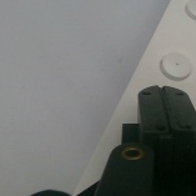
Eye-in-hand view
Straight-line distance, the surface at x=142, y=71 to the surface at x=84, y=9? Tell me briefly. 3.1 inches or so.
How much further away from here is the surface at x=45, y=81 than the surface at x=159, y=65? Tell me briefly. It's 1.0 inches deeper.
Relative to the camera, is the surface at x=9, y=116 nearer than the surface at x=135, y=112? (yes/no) no
